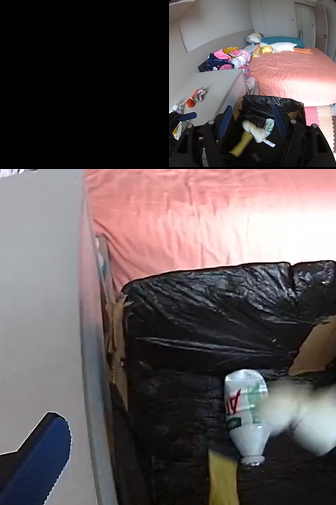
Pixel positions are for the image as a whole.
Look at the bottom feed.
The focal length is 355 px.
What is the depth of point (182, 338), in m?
0.437
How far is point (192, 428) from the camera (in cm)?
47.2
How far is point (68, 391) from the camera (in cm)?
19.6
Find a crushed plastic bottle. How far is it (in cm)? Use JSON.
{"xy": [244, 414], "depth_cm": 47.0}
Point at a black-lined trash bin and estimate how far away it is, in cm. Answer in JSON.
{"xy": [215, 299], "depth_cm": 40.2}
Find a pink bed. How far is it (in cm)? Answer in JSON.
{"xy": [262, 179], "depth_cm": 91.9}
